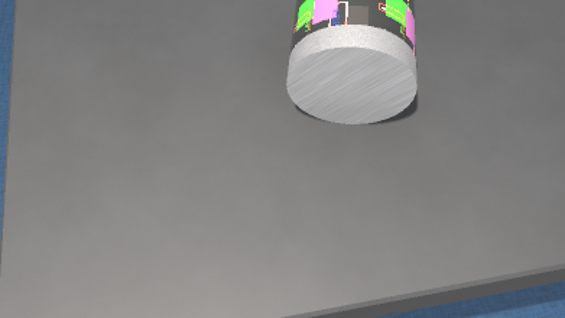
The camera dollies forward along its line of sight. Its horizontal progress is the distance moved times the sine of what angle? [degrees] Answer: About 29 degrees
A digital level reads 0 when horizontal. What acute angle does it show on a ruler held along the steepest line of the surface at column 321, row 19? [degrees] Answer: About 33 degrees
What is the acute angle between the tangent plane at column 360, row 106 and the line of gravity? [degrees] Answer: About 0 degrees
